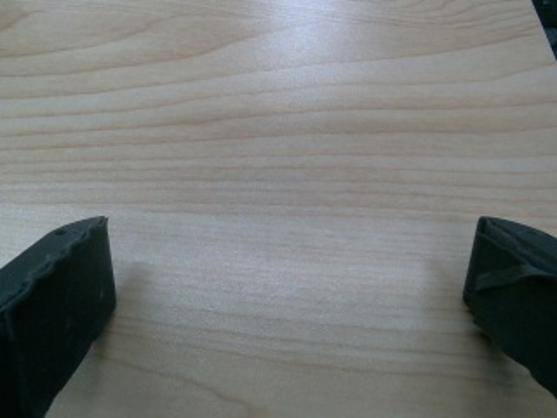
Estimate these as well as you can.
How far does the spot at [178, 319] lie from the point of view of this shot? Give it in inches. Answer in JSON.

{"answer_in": 3.8}

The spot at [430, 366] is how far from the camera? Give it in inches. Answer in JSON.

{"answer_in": 3.7}

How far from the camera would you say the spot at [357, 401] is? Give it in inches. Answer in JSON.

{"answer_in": 3.6}

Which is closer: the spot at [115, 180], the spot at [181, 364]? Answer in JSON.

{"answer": "spot at [181, 364]"}

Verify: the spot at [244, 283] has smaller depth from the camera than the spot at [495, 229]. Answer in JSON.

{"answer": false}

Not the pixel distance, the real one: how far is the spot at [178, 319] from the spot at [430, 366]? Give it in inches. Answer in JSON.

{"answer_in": 2.5}

